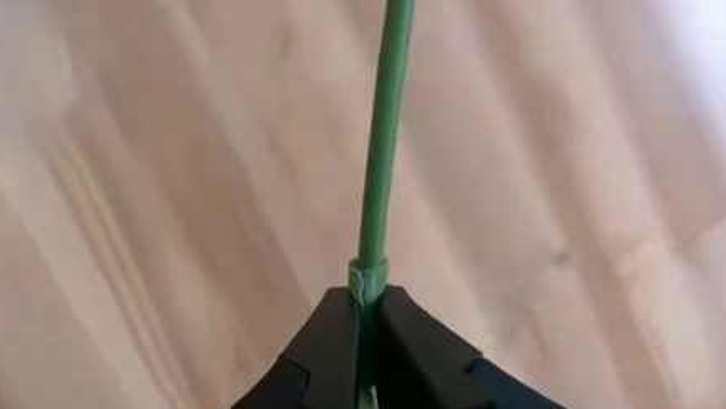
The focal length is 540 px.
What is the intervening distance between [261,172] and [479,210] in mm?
89

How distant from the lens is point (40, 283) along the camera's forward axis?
0.611ft

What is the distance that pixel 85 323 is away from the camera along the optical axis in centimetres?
19.0

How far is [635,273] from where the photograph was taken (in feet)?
0.787

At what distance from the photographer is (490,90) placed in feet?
0.725

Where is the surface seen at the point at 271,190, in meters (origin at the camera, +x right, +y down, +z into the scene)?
(-0.035, -0.005, 0.204)

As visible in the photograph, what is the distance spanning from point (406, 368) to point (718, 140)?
0.754 feet

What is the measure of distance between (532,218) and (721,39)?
0.113 meters

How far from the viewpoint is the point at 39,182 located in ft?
0.606

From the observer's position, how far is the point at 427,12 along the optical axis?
21.4cm

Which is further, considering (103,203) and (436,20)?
(436,20)

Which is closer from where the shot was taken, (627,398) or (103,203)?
(103,203)

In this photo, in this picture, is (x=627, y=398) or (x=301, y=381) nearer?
(x=301, y=381)

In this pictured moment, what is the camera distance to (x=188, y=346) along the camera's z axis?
0.199m

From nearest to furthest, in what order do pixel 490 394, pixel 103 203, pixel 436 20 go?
pixel 490 394
pixel 103 203
pixel 436 20

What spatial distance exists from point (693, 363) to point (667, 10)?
0.503ft

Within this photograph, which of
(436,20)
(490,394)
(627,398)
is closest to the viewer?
(490,394)

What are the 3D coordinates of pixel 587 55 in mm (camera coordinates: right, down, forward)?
(91, -61, 229)

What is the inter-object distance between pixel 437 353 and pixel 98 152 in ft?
0.525

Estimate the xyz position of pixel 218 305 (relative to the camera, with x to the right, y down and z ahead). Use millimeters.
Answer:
(-55, 38, 201)

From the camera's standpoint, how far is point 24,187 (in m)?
0.184

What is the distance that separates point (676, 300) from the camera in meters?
0.245

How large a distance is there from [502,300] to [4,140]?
0.200 metres
